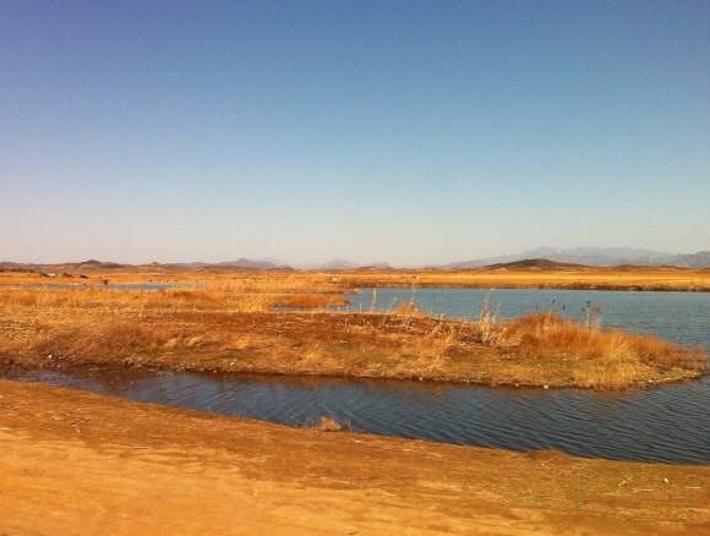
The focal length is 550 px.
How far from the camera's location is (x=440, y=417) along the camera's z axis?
51.8 feet

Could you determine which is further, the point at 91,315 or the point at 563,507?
the point at 91,315

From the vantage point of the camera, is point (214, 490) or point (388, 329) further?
point (388, 329)

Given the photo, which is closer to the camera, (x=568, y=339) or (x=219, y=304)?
(x=568, y=339)

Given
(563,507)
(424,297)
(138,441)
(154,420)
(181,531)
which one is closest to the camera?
(181,531)

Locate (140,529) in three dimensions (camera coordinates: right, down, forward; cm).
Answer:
(-250, 304, 652)

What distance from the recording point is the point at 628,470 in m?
9.94

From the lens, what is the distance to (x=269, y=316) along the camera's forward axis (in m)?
32.6

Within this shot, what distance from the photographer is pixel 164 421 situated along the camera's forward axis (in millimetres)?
12403

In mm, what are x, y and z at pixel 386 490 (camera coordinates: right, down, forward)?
(459, 3274, 8238)

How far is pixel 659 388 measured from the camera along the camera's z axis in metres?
19.3

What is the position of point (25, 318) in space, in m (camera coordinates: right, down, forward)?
(-17.98, 2.78, 30.27)

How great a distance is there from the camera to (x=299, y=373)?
21.2 m

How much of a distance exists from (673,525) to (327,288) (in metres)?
63.9

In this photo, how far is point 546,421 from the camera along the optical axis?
15.5 m

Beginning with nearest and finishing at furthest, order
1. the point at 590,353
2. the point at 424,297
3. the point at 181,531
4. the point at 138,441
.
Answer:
the point at 181,531
the point at 138,441
the point at 590,353
the point at 424,297

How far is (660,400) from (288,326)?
17438 millimetres

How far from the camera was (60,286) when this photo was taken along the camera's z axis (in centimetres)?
6182

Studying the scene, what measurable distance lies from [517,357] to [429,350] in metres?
3.66

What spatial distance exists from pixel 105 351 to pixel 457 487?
19.5 m

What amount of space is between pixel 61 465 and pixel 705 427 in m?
15.4

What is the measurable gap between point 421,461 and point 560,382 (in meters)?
11.5

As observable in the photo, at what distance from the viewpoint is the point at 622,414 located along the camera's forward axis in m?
16.3
